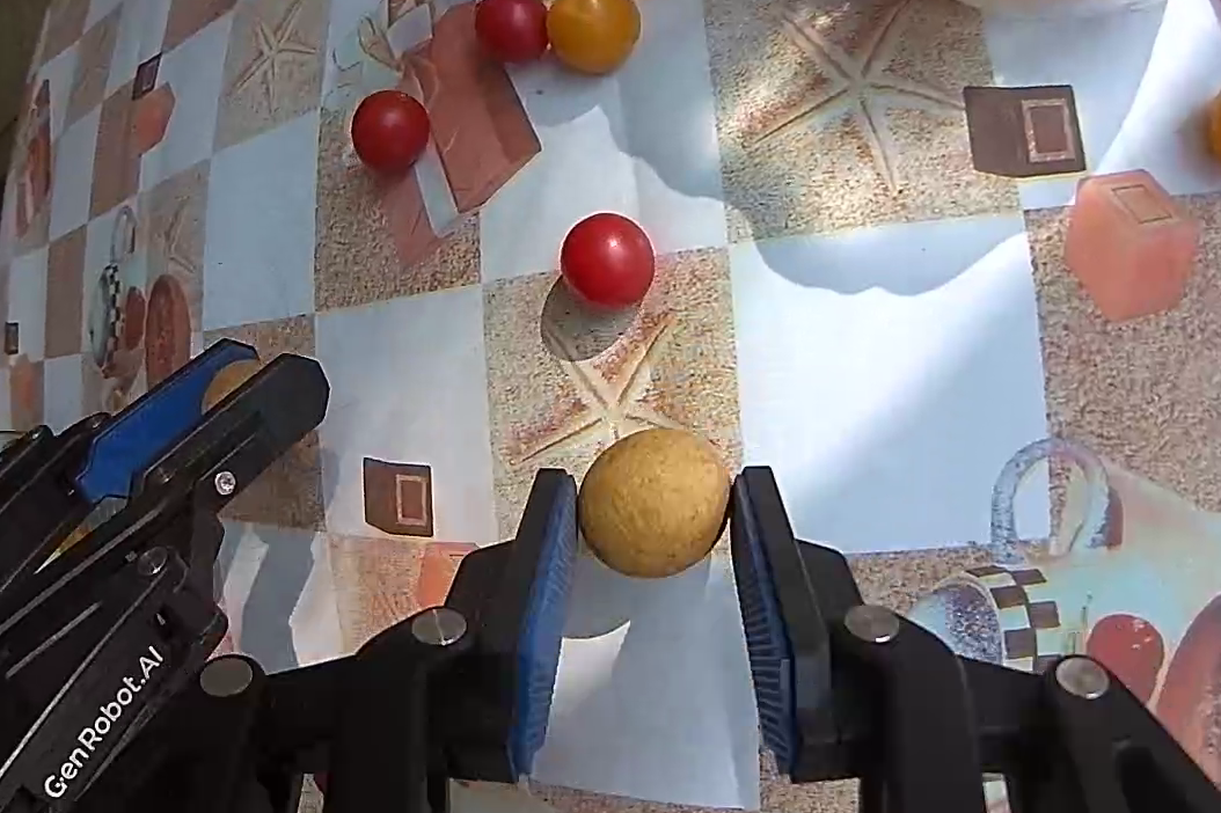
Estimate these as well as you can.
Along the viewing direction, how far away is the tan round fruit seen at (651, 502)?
113 mm, roughly.
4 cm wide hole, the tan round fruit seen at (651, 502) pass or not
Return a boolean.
true
